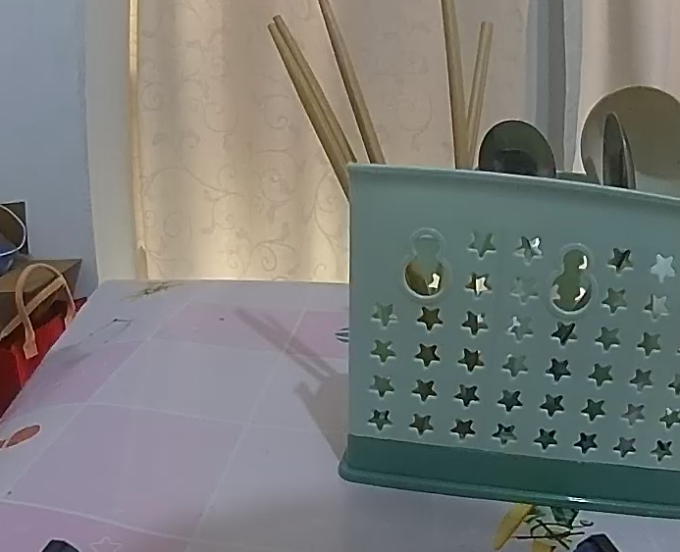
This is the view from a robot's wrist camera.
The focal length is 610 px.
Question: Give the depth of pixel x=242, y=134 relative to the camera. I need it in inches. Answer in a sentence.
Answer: From where the picture was taken, pixel x=242, y=134 is about 64.8 inches away.

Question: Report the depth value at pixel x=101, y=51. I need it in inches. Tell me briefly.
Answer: The depth at pixel x=101, y=51 is 51.3 inches.

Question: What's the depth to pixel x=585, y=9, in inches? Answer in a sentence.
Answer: As far as I can tell, pixel x=585, y=9 is 56.1 inches from the camera.

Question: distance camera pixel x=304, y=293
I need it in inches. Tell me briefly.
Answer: Along the camera's viewing axis, pixel x=304, y=293 is 21.9 inches out.

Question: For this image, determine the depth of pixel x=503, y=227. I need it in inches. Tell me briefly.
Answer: Along the camera's viewing axis, pixel x=503, y=227 is 9.0 inches out.

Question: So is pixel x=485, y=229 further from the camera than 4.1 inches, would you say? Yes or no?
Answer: Yes.

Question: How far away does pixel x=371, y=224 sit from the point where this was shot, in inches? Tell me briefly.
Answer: The range from the camera to pixel x=371, y=224 is 9.5 inches.

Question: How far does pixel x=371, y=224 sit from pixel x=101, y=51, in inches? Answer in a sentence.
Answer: In the real scene, pixel x=101, y=51 and pixel x=371, y=224 are separated by 51.9 inches, point to point.

